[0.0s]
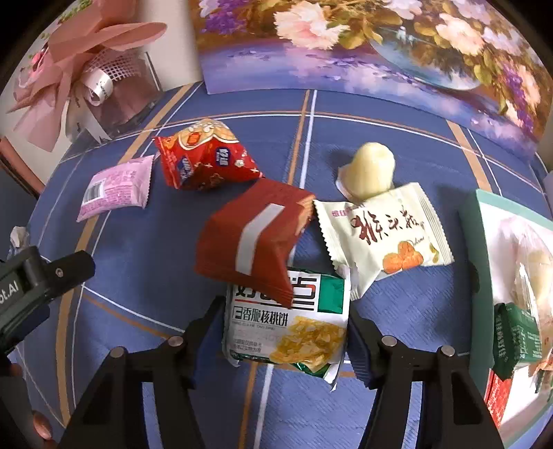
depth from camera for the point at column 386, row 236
114 millimetres.
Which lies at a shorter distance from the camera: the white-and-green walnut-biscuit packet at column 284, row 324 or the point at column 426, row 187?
The white-and-green walnut-biscuit packet at column 284, row 324.
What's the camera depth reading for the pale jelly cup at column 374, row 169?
123 millimetres.
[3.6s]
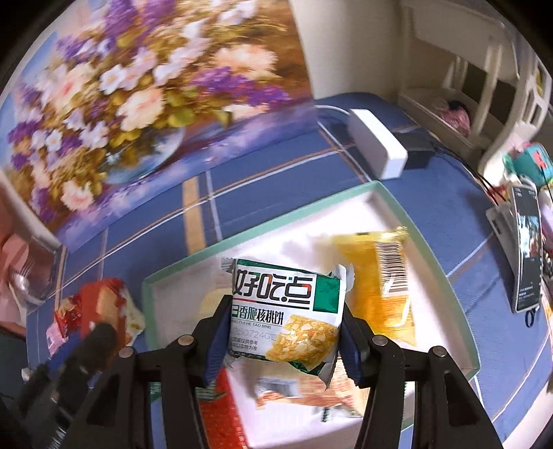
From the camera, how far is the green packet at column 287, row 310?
95 millimetres.
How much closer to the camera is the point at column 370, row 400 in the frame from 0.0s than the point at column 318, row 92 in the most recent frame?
259 millimetres.
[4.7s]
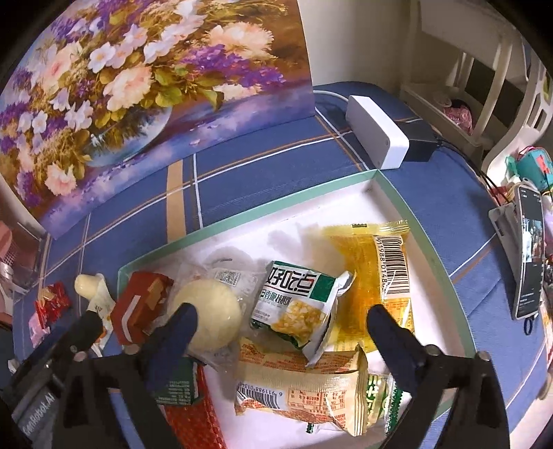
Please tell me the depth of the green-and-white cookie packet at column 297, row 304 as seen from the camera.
132 millimetres.
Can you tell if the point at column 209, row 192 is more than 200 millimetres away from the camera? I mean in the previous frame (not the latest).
Yep.
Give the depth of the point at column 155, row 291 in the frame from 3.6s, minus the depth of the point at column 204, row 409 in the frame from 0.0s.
114 millimetres.
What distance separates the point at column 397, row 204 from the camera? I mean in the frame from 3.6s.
191 millimetres.
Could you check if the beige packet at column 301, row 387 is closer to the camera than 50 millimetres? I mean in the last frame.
Nope.
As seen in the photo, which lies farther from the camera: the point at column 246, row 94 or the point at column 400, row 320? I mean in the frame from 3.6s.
The point at column 246, row 94.
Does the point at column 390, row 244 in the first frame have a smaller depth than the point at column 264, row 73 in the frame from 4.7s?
Yep.
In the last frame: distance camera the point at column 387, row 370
136 millimetres.
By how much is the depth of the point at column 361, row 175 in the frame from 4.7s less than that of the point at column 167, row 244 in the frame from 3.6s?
74 millimetres.
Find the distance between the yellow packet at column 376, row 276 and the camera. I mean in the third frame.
128 millimetres.
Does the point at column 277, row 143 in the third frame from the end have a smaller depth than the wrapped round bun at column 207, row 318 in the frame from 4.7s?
Nope.
